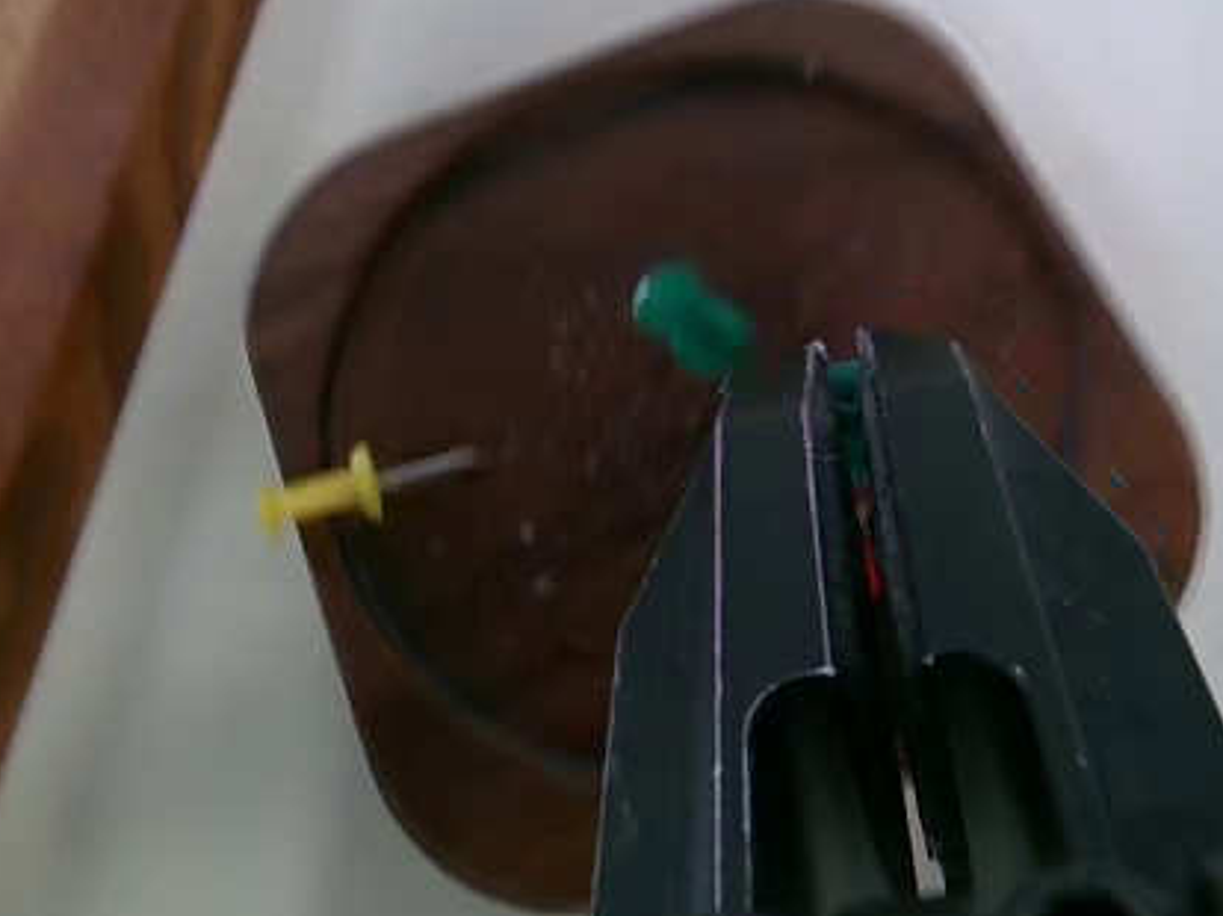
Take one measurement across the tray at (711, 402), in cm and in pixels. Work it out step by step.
True size ≈ 9.4 cm
Edge pixels: (323, 606), (1055, 222)
Apparent size = sqrt((1055 - 323)^2 + (606 - 222)^2) = 827 px
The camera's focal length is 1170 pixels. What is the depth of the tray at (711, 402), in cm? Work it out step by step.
Depth = focal length * true size / apparent size = 1170 * 9.4 / 827 = 13.3 cm
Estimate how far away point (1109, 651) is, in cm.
6.2
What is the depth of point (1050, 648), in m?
0.06
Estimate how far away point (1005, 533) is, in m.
0.07
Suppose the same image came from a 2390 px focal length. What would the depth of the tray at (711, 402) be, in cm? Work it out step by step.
Depth = focal length * true size / apparent size = 2390 * 9.4 / 827 = 27.2 cm
